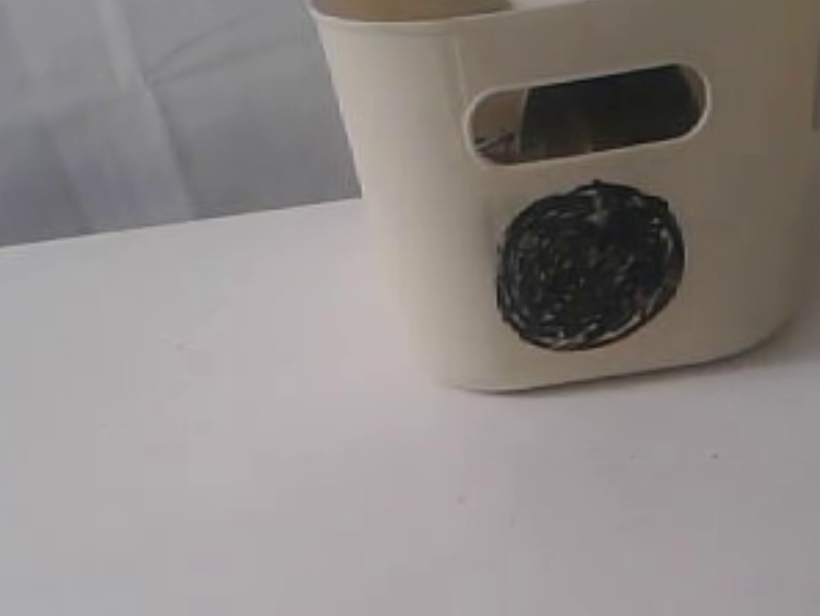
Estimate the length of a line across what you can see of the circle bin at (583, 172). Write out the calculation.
Real size: about 15.9 cm
Opposite edges: (354, 151), (810, 151)
Size in pixels = 810 - 354 = 456 px
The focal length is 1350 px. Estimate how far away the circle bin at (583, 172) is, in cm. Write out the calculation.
Depth = focal length * real size / size in pixels = 1350 * 15.9 / 456 = 47.1 cm
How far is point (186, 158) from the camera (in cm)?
76.6
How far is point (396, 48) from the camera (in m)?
0.425
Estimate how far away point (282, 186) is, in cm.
77.3
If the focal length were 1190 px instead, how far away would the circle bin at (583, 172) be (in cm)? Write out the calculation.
Depth = focal length * real size / size in pixels = 1190 * 15.9 / 456 = 41.5 cm
